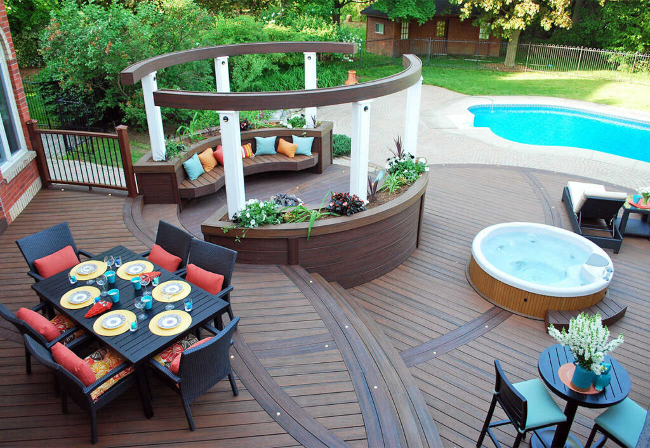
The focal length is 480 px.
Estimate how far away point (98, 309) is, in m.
4.398
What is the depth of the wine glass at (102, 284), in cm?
467.6
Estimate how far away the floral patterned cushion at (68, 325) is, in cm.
456.1
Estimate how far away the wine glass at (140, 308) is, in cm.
444.1
